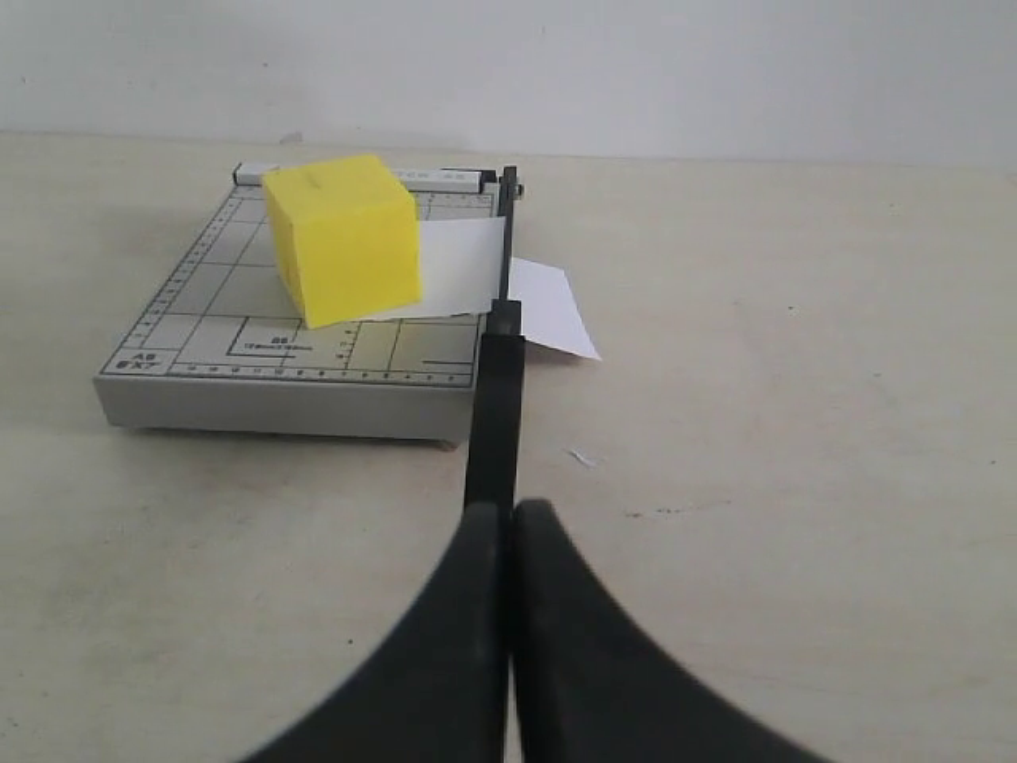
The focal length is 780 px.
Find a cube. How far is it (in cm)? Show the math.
Position in the image: (340, 213)
Edges: (333, 160), (361, 315)
Apparent size = √((361 - 333)² + (315 - 160)²) = 158 px
Physical size ≈ 8.1 cm
Depth = focal length × physical size / apparent size = 780 × 8.1 / 158 = 40.0 cm
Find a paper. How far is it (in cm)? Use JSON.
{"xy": [552, 321], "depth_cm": 44.6}
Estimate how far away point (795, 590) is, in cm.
32.0
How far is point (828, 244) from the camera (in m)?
0.567
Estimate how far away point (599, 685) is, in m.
0.071
